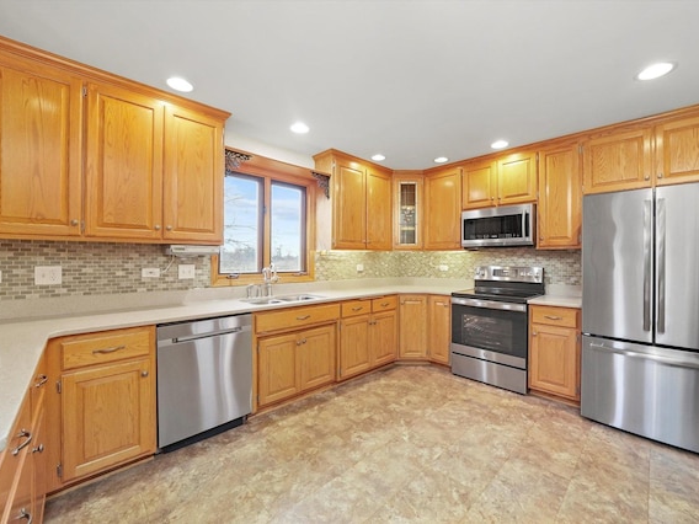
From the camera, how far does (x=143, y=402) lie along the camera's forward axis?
1975 millimetres

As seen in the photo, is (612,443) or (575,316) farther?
(575,316)

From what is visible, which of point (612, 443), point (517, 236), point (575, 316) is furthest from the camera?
point (517, 236)

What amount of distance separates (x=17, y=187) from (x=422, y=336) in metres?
3.51

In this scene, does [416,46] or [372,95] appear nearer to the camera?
[416,46]

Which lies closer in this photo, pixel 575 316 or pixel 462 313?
pixel 575 316

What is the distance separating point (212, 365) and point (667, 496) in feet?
9.16

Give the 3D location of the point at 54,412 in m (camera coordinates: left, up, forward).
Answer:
(1.50, -0.77, 1.70)

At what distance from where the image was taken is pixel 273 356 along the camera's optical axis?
2.61m

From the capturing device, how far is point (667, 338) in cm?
208

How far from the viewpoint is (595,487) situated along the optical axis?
1697mm

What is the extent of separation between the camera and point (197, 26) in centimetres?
159

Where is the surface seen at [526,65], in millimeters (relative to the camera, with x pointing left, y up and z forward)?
(-1028, 1138, 1780)

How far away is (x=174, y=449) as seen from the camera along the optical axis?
2132 millimetres

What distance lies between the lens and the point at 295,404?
9.06 feet

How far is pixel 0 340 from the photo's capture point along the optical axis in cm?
157

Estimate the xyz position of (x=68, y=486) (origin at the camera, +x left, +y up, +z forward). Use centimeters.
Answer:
(151, -121, 179)

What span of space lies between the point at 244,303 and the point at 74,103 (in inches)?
65.3

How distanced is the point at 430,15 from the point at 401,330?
3.01 meters

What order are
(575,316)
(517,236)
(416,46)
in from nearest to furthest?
(416,46), (575,316), (517,236)

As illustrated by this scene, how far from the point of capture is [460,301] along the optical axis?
3.33 meters

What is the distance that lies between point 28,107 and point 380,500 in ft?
9.40

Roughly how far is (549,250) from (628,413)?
1602 millimetres
